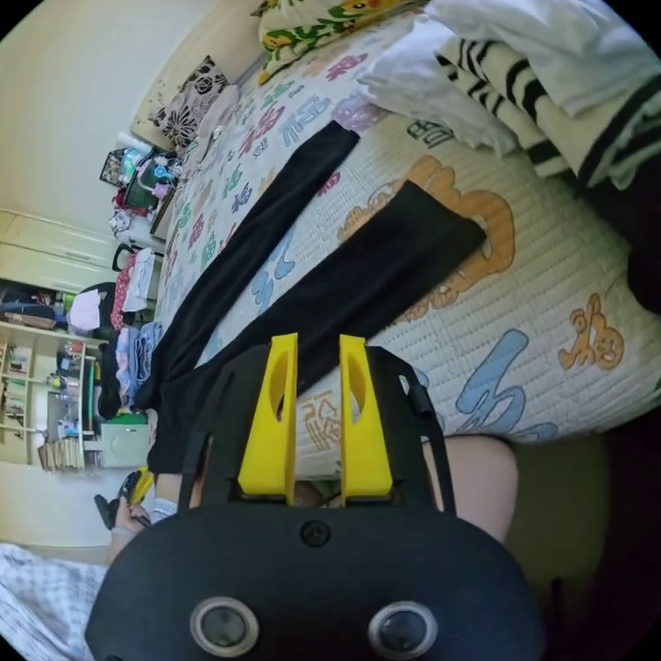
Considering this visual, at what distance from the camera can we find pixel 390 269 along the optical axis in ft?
0.696

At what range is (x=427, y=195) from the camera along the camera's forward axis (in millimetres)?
202

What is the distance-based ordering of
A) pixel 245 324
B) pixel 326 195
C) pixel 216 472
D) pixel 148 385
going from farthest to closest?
pixel 148 385 > pixel 245 324 > pixel 326 195 > pixel 216 472

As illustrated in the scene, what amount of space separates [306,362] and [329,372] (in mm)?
29

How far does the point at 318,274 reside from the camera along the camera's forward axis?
0.853ft

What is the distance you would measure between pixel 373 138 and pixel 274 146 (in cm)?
27.6

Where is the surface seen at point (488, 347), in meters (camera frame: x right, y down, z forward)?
(0.112, 0.011, 0.154)

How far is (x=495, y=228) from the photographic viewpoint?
0.535 ft

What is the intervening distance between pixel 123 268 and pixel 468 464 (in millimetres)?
2197

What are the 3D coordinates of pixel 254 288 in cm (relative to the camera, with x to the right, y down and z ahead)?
(-11.4, -6.4, 36.0)

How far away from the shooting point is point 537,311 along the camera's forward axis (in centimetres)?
13.7

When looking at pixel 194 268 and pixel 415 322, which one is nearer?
pixel 415 322

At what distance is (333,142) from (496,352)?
1.088ft

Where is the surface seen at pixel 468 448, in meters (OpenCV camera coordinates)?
(0.103, 0.086, 0.154)

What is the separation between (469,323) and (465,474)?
11.2cm

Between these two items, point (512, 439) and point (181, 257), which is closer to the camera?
point (512, 439)

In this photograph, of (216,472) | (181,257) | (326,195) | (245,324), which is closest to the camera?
(216,472)

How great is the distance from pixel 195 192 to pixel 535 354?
46.48 inches

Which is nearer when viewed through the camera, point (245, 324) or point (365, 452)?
point (365, 452)

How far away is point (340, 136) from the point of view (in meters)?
0.290

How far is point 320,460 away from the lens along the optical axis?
24.0 cm

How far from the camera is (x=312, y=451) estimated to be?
9.59 inches

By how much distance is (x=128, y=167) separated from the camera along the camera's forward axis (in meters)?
1.183
